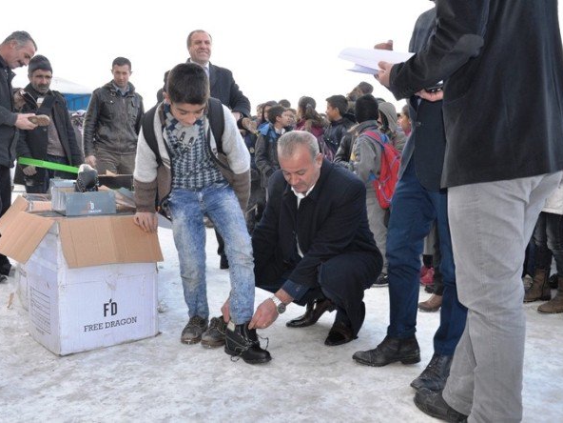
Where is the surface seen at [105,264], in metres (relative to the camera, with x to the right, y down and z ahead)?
(-0.77, 0.23, 2.35)

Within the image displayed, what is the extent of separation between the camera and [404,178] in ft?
7.17

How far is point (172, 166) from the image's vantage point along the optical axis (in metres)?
2.52

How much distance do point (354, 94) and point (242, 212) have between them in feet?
12.7

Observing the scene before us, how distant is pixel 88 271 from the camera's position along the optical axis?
237cm

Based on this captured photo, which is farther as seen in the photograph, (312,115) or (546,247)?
(312,115)

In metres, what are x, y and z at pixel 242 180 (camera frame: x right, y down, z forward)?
(-0.19, -0.15, 2.58)

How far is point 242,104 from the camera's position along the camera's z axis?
3.70m

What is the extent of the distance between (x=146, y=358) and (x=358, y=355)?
92 cm

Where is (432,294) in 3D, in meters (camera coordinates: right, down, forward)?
(0.96, 0.53, 3.47)

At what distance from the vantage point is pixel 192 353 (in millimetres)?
2422

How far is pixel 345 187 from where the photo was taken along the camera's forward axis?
252cm

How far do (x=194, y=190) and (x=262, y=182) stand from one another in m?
2.70

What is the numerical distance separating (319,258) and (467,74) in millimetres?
1163

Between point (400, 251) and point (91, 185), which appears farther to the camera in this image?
point (91, 185)

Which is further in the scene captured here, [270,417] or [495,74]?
[270,417]

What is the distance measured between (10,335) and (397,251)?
6.18 ft

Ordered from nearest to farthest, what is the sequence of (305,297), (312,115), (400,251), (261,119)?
(400,251), (305,297), (312,115), (261,119)

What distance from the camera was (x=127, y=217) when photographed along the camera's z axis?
2.51m

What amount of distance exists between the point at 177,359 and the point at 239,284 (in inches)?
16.6

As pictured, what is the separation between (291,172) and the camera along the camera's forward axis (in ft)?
7.92

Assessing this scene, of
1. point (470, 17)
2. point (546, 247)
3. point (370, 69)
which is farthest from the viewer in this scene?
point (546, 247)

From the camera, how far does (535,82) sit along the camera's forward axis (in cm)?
142
